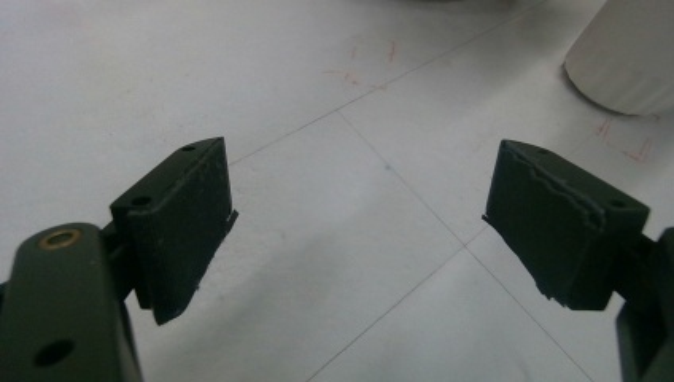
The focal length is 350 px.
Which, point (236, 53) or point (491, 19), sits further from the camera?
point (491, 19)

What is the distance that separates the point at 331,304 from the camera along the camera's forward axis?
0.132 metres

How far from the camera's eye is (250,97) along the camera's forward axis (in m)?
0.179

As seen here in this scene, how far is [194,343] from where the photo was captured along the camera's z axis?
12.0cm

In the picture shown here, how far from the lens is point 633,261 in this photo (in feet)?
0.218

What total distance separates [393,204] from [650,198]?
0.133 meters

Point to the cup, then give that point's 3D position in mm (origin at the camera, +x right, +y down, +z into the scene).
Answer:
(627, 54), at (146, -69, 173)

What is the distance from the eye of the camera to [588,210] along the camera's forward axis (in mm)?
70

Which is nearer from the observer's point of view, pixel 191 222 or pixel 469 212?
pixel 191 222

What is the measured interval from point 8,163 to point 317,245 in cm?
13.7

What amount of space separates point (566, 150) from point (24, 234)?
0.252 m

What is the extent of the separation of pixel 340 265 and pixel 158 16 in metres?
0.183

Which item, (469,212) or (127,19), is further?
(127,19)

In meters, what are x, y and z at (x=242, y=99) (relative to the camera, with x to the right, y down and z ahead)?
(-0.049, -0.047, 0.178)

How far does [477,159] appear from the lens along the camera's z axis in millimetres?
174

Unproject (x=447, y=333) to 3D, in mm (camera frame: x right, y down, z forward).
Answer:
(42, 54, 131)

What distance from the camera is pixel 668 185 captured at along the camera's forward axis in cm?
17.7

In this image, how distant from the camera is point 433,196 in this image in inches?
6.34
